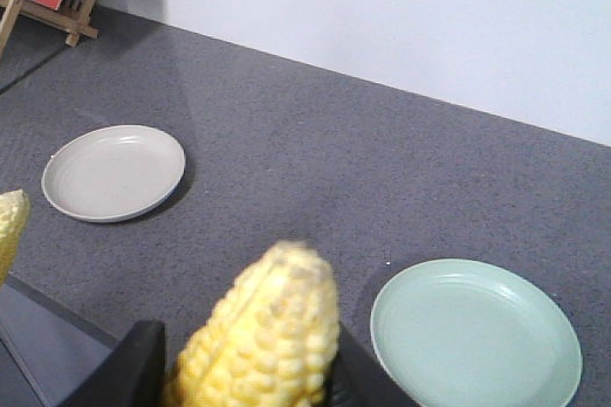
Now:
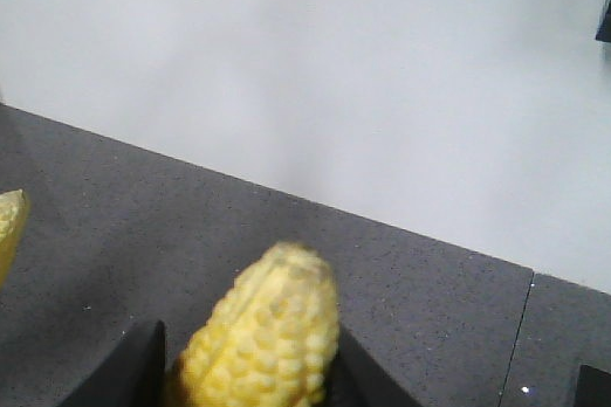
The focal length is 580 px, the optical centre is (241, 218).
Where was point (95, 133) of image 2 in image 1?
[249, 48]
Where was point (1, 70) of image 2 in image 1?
out of view
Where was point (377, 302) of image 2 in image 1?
[516, 174]
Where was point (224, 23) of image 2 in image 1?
out of view
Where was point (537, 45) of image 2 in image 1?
out of view
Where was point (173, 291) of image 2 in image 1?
[337, 162]
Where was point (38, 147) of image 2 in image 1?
[202, 57]
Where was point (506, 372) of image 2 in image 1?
out of view
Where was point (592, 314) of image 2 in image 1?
out of view
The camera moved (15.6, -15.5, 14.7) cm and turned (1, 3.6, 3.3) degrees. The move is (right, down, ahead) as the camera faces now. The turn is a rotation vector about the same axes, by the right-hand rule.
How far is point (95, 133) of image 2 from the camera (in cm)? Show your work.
Match in image 1: (249, 48)
Lens distortion: small
Without the rotation = (249, 48) rotated by (-1, -3.6, -3.3) degrees = (203, 60)
Shift in x = 203 - 95 = 108 px
Pixels from centre = 203 - 241 = -38 px
Depth = (focal length · move right - pixels from centre · move ahead) / shift = (580 · 15.6 - (-38) · 14.7) / 108 = (9048 - (-558.6)) / 108 = 9606.6 / 108 = 89.0 cm
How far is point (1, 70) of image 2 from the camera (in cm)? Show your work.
Match in image 1: out of view, so can't triangulate
Depth by eye ≈ 90.5 cm
